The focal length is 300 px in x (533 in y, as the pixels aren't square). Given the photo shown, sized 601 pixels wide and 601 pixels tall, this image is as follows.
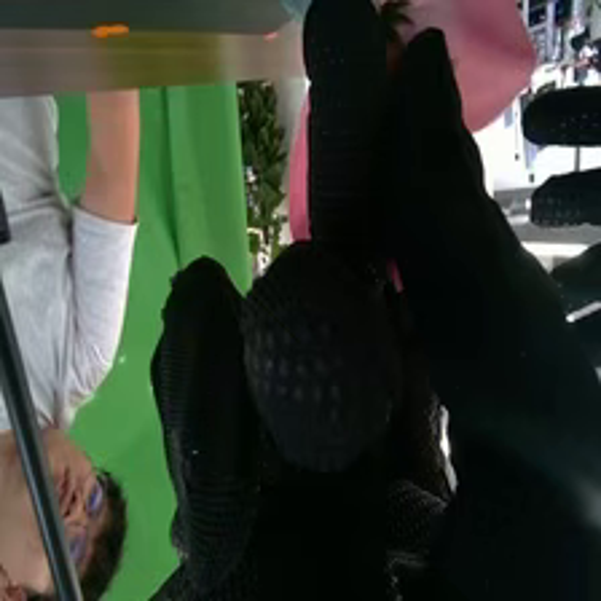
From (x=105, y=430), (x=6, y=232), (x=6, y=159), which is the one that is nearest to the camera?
(x=6, y=232)

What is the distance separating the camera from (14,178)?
524 millimetres

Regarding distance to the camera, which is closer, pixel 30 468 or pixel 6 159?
pixel 30 468

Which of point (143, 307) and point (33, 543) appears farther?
point (143, 307)

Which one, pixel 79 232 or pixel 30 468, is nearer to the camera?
pixel 30 468

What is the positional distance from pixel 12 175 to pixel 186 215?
729mm

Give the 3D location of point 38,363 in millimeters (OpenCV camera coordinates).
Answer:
(-528, 72, 598)

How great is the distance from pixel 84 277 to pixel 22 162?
0.485 ft

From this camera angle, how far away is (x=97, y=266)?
24.30 inches

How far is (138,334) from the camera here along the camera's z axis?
3.839ft

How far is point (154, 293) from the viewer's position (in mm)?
1200

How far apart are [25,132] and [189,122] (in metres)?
0.714

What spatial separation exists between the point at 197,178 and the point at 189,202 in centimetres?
6.6

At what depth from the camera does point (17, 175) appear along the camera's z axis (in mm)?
527

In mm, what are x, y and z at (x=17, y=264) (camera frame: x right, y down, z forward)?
(-517, -36, 543)

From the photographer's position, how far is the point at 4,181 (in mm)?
515

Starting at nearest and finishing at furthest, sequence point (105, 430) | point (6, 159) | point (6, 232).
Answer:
point (6, 232), point (6, 159), point (105, 430)

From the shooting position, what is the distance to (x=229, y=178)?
4.374 feet

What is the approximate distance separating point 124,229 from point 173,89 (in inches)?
26.28

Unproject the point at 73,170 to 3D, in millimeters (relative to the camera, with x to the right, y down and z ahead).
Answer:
(-665, -210, 868)

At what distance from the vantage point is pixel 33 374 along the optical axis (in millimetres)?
593

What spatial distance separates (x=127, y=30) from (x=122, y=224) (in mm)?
439

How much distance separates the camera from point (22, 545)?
55.9 centimetres
